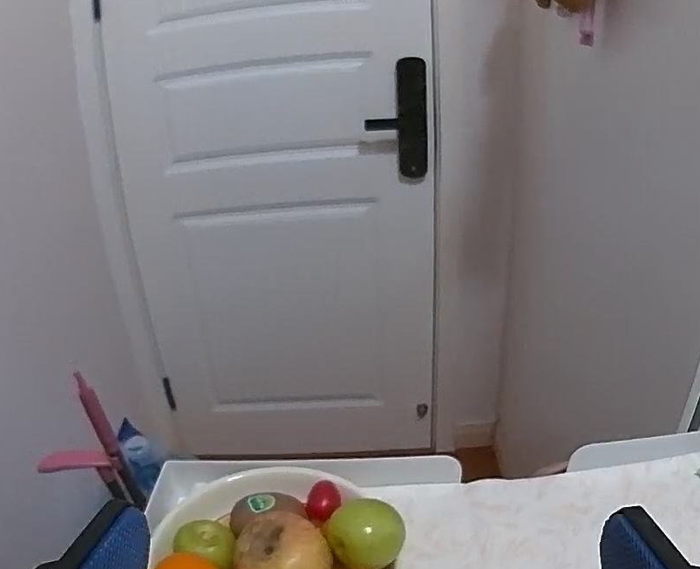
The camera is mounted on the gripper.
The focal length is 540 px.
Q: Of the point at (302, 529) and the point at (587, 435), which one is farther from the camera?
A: the point at (587, 435)
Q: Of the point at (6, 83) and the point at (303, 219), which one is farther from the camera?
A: the point at (303, 219)
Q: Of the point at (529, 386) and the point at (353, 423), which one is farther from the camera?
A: the point at (353, 423)
